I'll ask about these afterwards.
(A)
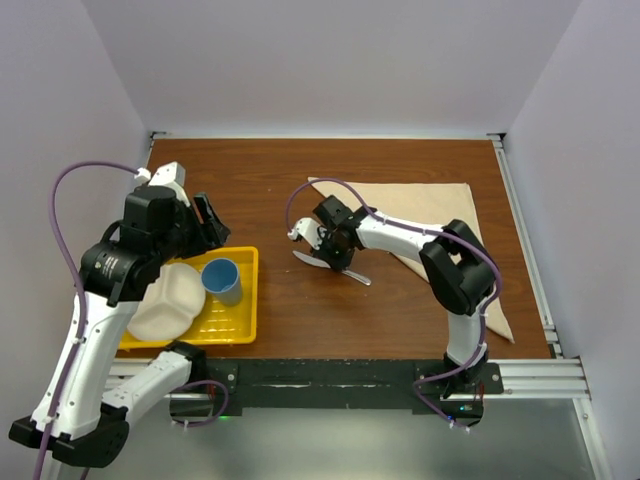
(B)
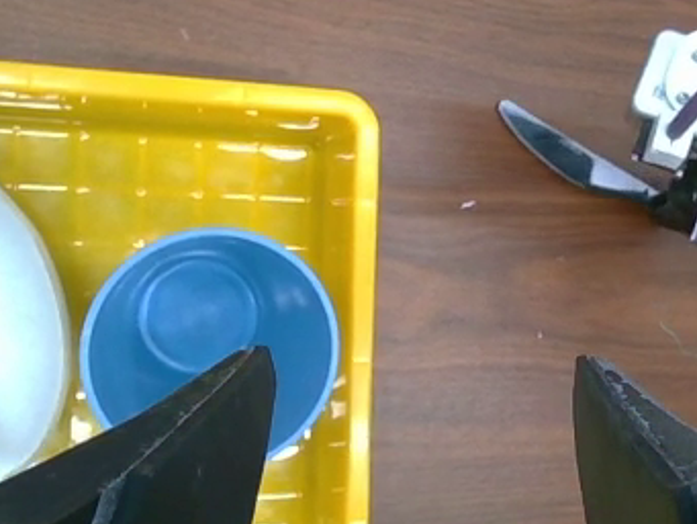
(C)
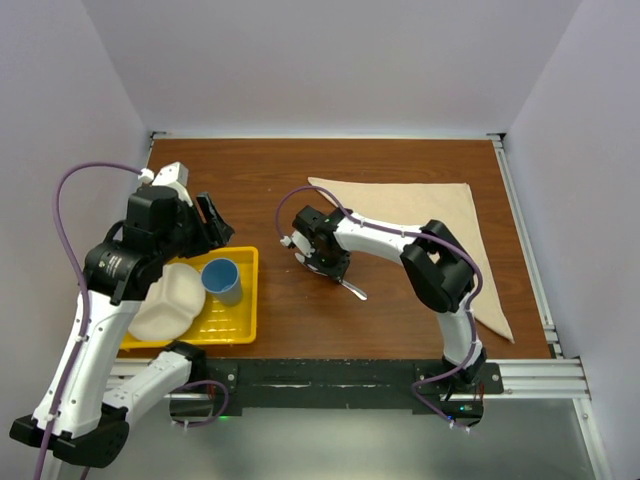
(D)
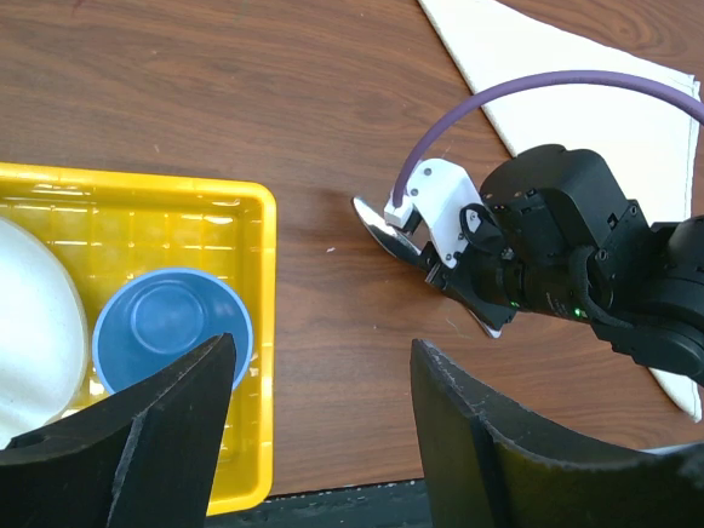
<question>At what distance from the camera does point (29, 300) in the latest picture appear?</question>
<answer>12.9 inches</answer>
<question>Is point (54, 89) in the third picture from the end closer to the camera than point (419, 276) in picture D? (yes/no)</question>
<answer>Yes</answer>
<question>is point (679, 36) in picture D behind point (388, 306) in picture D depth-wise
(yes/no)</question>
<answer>Yes</answer>
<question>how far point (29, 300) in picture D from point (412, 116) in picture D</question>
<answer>14.7 inches</answer>
